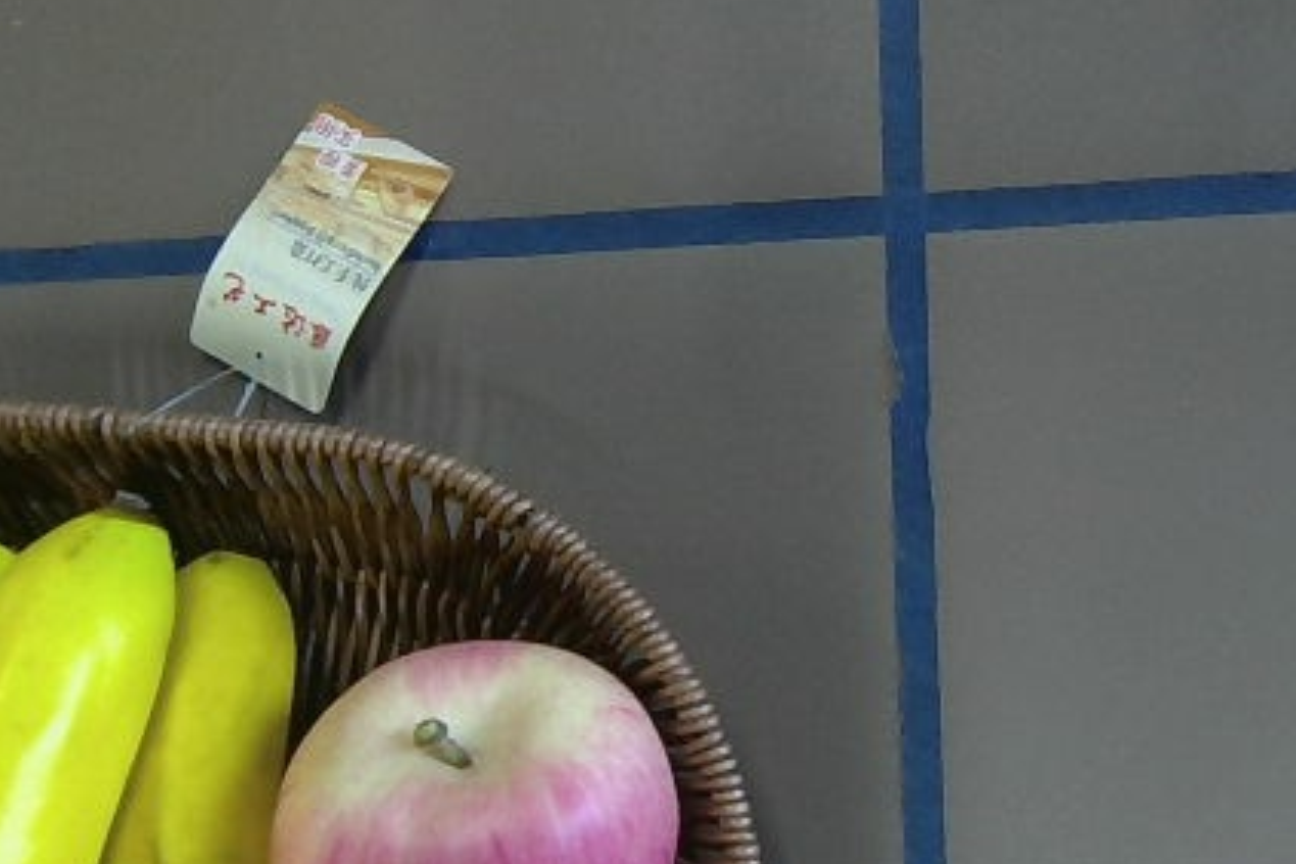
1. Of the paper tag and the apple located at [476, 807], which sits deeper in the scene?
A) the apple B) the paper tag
B
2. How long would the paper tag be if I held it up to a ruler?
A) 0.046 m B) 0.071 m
B
